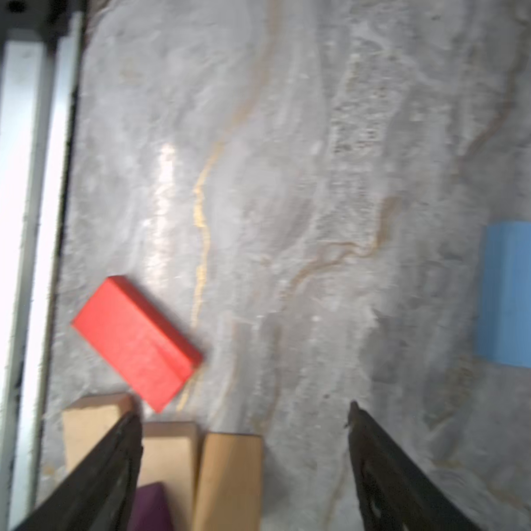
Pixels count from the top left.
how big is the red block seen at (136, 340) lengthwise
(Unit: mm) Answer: 60 millimeters
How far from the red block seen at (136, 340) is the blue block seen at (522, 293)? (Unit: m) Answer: 0.177 meters
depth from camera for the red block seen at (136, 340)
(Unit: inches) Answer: 5.5 inches
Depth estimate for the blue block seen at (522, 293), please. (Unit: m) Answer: 0.132 meters
